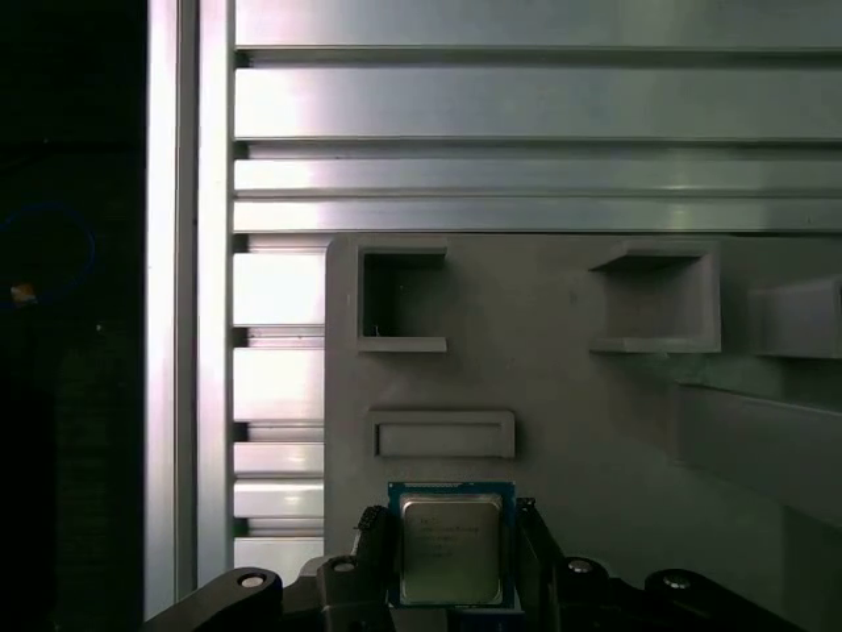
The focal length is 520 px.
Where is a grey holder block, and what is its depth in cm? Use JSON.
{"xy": [659, 283], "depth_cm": 20.6}
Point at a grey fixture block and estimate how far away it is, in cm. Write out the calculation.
Location: (404, 433)
Edges: (374, 434), (515, 434)
Apparent size = 515 - 374 = 141 px
True size ~ 5.5 cm
Distance from the camera = focal length * true size / apparent size = 520 * 5.5 / 141 = 20.3 cm
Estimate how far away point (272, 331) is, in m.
0.223
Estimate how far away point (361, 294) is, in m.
0.177
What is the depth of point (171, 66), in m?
0.222
